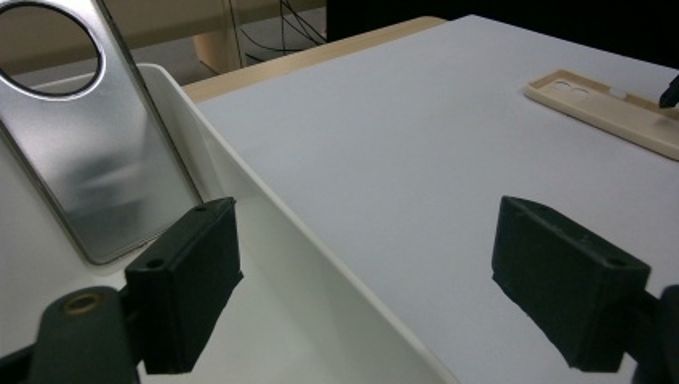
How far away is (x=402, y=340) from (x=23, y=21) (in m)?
1.682

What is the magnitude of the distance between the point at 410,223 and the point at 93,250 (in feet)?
0.699

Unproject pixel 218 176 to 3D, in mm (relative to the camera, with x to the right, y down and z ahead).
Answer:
(-70, -9, 202)

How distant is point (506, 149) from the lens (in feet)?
1.071

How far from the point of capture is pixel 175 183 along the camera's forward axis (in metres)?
0.245

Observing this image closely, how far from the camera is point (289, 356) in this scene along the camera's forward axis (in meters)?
0.186

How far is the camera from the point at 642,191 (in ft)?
0.940

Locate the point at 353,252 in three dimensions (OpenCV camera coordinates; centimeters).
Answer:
(1.0, 4.1, 23.7)

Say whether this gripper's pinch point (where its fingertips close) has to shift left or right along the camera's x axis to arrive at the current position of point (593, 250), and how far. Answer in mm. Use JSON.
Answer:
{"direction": "right", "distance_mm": 42}

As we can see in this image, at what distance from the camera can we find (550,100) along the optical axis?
38.6 centimetres

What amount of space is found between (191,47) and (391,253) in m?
2.441

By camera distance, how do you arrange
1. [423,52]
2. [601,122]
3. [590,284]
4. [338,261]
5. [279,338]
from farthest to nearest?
[423,52] → [601,122] → [279,338] → [338,261] → [590,284]

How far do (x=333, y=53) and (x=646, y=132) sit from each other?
0.405 meters

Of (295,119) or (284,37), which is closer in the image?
(295,119)

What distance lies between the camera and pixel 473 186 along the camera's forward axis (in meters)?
0.288

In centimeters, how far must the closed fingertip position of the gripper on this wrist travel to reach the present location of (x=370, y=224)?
14.4

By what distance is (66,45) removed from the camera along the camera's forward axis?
1.299 m

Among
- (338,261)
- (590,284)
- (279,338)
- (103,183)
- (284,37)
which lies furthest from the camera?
(284,37)

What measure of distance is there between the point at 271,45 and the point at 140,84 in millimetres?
2146

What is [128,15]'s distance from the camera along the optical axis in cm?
135.3

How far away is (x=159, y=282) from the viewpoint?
0.065m

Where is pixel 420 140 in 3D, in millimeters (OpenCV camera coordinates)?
(79, -50, 337)

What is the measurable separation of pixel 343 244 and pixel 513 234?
15.8cm

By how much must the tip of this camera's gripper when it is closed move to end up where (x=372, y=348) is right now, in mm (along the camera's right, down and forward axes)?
(2, 48, 10)

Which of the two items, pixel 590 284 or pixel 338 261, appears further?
pixel 338 261

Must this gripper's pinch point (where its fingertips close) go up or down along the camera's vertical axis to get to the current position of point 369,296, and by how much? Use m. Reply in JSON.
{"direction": "down", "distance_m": 0.025}

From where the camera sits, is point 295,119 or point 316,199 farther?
point 295,119
